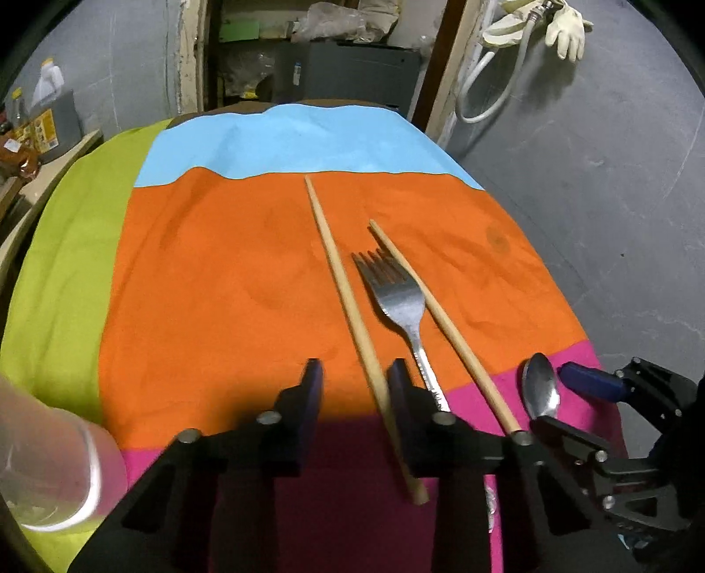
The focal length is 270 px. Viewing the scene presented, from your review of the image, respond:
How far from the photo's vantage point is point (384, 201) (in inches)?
8.12

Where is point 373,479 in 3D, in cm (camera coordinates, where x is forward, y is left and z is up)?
(9.6, -0.8, -7.7)

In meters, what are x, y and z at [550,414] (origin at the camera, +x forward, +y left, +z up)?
(0.118, -0.117, -0.069)

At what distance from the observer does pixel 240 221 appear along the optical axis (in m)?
0.163

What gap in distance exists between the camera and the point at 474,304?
0.162 metres

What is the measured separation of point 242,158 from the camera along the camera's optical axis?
202 millimetres

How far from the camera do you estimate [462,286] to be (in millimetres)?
168

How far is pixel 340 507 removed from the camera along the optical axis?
0.284 feet

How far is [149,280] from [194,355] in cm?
5.9

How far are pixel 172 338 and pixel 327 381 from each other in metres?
0.081

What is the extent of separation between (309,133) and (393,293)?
0.213 m

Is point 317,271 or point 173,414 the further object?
point 317,271

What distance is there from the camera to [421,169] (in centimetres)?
24.2

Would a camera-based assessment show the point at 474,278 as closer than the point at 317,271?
No

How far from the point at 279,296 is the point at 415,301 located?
2.81 inches

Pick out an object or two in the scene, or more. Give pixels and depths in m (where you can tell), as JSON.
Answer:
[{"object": "clear glass", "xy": [53, 475]}, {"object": "striped cloth", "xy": [220, 287], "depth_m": 0.134}, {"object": "metal fork", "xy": [401, 303], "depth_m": 0.136}]

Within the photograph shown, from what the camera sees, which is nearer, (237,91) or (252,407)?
(252,407)

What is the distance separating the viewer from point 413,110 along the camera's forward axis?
0.959m
